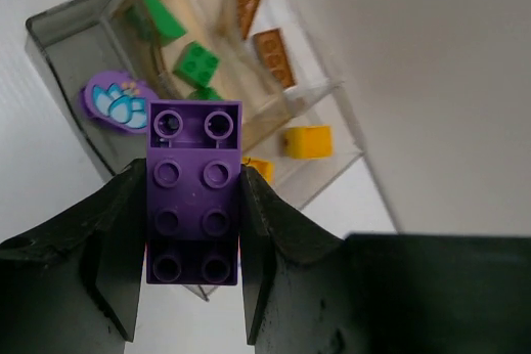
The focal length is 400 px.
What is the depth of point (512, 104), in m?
0.327
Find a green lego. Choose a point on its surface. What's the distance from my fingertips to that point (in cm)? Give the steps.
Where the fingertips would meet: pixel (193, 172), depth ≈ 14.9 cm
Green lego: pixel (196, 64), depth ≈ 36.2 cm
Ahead = object depth − fingertip depth = 36.2 − 14.9 = 21.3 cm
Right of the fingertips ≈ -0.5 cm
Down from the fingertips ≈ -7.3 cm
Distance = √(ahead² + right² + down²) = √(21.3² + (-0.5)² + (-7.3)²) = 22.5 cm
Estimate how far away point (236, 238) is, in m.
0.131
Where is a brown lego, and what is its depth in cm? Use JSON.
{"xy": [269, 44], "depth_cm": 41.8}
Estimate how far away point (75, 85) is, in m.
0.328
